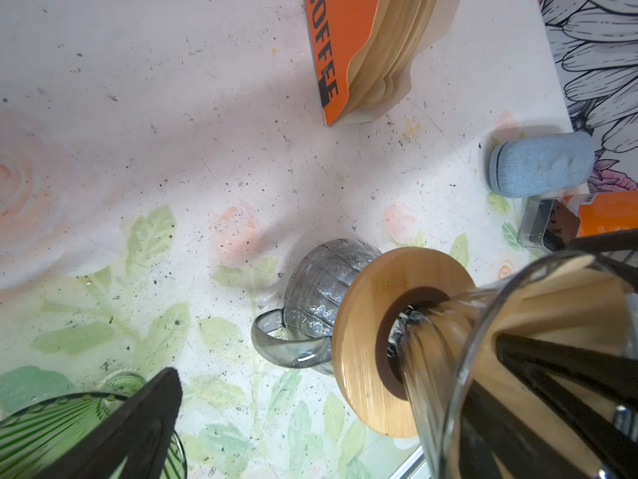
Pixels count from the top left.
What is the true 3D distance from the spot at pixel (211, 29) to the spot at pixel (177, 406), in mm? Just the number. 238
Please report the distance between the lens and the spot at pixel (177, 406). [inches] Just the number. 3.7
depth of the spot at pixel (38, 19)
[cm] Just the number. 16.7
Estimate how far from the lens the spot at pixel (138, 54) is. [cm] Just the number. 18.8
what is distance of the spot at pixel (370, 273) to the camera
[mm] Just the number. 142
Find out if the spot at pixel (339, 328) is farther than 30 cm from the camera no
